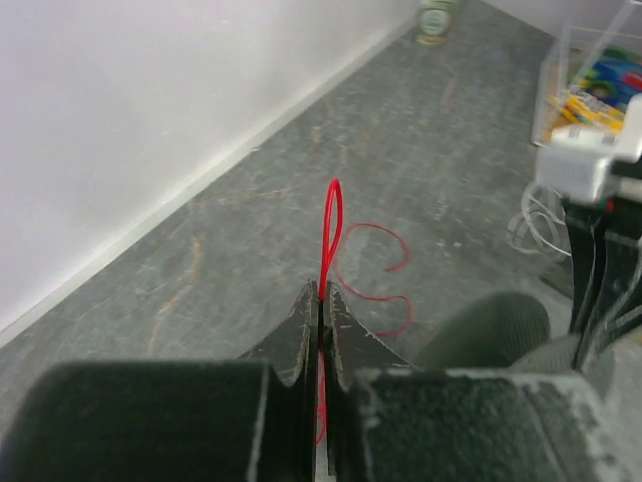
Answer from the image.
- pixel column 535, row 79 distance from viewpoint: 713 mm
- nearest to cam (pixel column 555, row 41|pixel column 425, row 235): pixel column 425, row 235
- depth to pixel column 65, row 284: 566 mm
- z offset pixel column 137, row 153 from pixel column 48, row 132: 105 mm
